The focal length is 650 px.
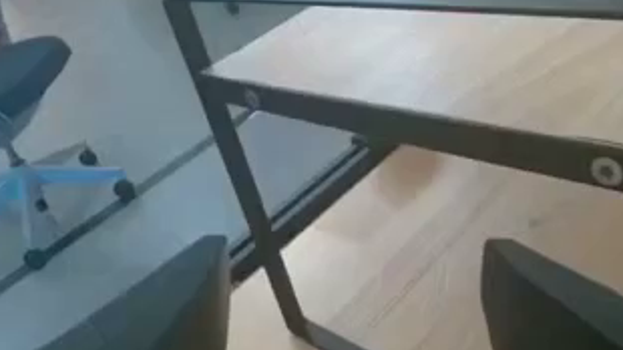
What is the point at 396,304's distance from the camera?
13.60 inches

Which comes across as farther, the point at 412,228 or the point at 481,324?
the point at 412,228

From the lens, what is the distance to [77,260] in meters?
1.72

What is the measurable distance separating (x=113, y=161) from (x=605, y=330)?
210.1 cm

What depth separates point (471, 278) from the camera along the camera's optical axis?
34.7cm

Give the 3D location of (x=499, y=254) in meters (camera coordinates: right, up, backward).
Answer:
(0.028, -0.012, -0.100)

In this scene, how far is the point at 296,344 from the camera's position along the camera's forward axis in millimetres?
342

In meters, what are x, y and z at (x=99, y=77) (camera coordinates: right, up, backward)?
(-0.879, 0.404, -2.676)

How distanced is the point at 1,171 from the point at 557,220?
7.255ft

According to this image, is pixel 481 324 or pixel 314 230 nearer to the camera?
pixel 481 324

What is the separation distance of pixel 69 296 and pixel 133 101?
100.4cm

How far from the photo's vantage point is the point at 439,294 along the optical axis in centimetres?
34.3

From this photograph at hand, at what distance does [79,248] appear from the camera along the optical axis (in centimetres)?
176.9

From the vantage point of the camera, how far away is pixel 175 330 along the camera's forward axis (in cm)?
8.3

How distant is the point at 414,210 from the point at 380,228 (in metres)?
0.03

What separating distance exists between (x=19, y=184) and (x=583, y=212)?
1894 mm

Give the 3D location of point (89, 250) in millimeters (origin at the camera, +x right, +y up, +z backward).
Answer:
(-601, -203, -1747)

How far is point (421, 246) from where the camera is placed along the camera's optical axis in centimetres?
37.9

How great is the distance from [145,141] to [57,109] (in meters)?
0.61

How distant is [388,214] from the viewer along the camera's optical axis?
412mm
